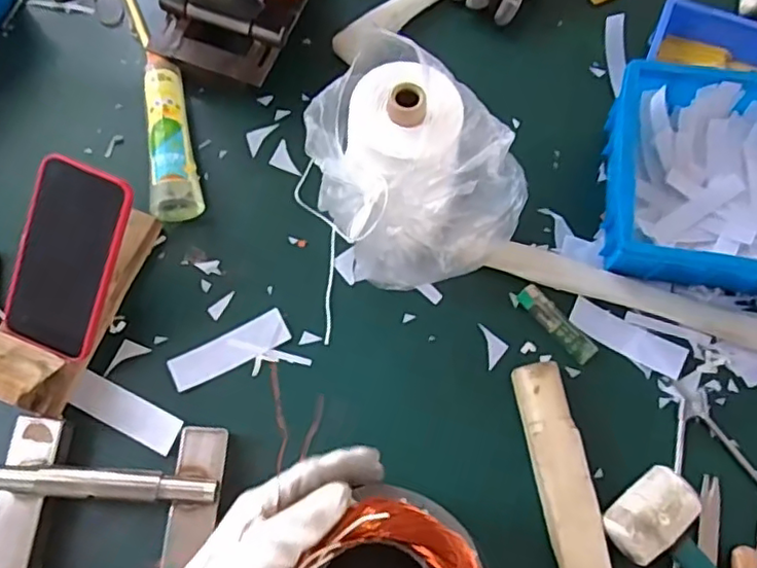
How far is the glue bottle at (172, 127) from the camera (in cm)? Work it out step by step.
Endpoints: (169, 61), (177, 222)
Actual size ~ 16.3 cm
Size in the image = sqrt((177 - 169)**2 + (222 - 61)**2) = 161 px
Focal length ~ 630 px
Distance = focal length * actual size / size in the image = 630 * 16.3 / 161 = 63.8 cm
